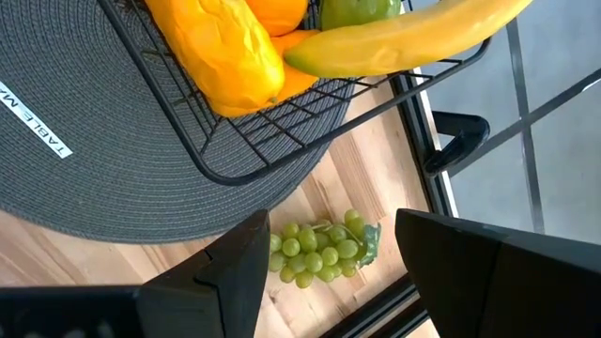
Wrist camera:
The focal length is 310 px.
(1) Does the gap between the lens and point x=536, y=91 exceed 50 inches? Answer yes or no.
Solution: yes
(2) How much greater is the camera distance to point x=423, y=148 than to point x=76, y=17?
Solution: about 5.2 inches
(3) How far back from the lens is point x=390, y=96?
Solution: about 13.6 inches
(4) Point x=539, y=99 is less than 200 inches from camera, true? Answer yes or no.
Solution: yes
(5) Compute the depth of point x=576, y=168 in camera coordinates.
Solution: about 77.6 inches
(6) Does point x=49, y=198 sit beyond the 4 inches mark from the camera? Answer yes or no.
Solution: yes
